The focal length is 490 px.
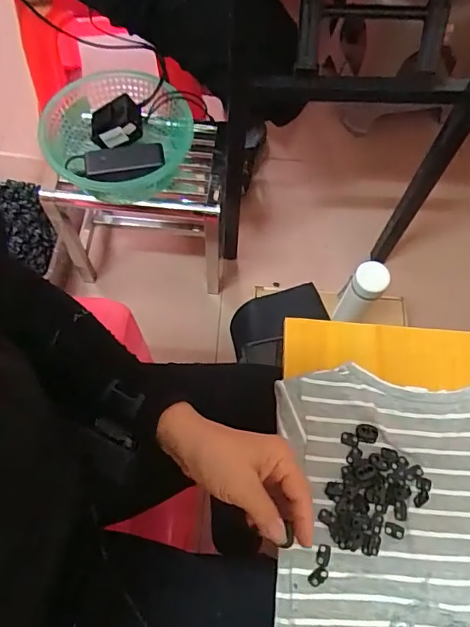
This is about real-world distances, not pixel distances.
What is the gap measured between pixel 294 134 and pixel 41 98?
0.636 metres

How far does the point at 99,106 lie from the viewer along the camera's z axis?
33.92 inches

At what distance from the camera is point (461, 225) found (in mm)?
1235

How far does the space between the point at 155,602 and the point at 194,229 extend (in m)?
0.788

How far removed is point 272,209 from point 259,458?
3.083 feet

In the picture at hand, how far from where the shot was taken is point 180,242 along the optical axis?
1132 mm

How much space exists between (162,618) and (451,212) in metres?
1.144

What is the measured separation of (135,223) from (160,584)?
786mm

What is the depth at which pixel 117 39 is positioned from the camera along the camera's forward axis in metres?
0.874

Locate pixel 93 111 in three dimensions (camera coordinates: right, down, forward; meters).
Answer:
(-0.250, -0.357, 0.862)

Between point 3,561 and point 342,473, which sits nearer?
point 3,561

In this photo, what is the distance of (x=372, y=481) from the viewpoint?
47.6 cm

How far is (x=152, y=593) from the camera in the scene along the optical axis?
1.538 ft

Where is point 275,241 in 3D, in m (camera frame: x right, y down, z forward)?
(0.101, -0.182, 1.228)

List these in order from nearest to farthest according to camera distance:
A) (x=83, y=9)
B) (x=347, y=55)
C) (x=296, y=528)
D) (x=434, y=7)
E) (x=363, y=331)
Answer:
(x=296, y=528) → (x=363, y=331) → (x=434, y=7) → (x=83, y=9) → (x=347, y=55)

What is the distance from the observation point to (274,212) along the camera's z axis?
4.075 ft

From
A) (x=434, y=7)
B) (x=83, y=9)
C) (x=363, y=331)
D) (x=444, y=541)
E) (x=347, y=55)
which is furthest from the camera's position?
(x=347, y=55)

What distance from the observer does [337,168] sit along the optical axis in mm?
1312

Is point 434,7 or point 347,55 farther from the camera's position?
point 347,55

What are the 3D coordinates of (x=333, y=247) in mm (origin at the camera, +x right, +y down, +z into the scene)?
(243, -162, 1204)

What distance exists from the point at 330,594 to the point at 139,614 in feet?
0.583

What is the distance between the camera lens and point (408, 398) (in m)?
0.514

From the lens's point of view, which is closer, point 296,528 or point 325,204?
point 296,528
